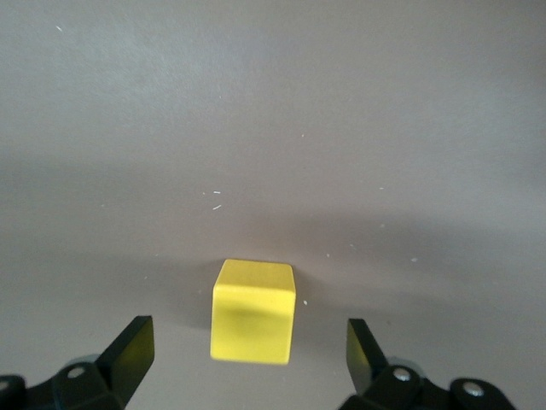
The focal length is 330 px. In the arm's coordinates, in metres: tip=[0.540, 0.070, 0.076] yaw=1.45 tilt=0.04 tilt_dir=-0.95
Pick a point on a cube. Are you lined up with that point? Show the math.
Cube: pixel (254, 292)
Going straight down, the gripper lands at: (258, 298)
Error right in the image ≈ -0.002 m
Error up in the image ≈ 0.003 m
Image right, in the arm's axes = (cos(yaw), sin(yaw)) = (cos(1.45), sin(1.45)) = (0.121, 0.993)
Image up, in the arm's axes = (-sin(yaw), cos(yaw)) = (-0.993, 0.121)
Move = error right × image right + error up × image up = -0.002 × (0.121, 0.993) + 0.003 × (-0.993, 0.121) = (-0.003, -0.002) m
Target = tip + move = (0.540, 0.070) + (-0.003, -0.002) = (0.537, 0.068) m
Distance to move = √((-0.003)² + (-0.002)²) = 0.004 m
Lined up (within 0.02 m)? 0.004 < 0.02, so yes
